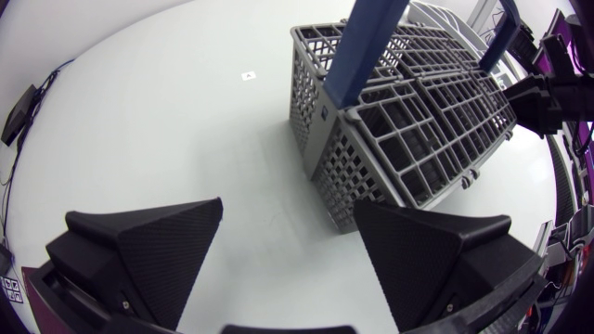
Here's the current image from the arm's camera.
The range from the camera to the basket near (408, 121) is 0.105 meters.
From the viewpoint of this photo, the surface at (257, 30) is 0.328 meters away.
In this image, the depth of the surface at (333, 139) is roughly 0.120 meters.
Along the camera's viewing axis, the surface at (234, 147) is 0.223 meters out.
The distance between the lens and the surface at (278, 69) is 0.281 meters.
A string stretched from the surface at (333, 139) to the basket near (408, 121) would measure 0.046 meters.
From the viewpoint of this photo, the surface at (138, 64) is 0.287 meters away.
